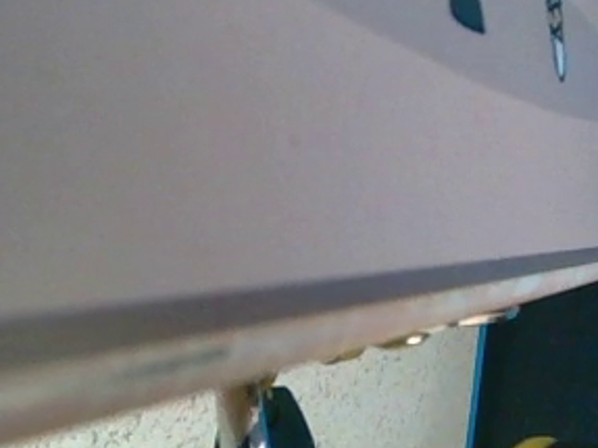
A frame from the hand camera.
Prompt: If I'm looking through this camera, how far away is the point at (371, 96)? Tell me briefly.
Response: Depth: 10.0 cm.

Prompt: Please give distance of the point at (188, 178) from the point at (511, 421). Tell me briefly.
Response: Best guess: 63.5 cm.

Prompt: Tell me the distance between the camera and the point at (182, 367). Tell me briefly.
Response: Roughly 6.7 cm.

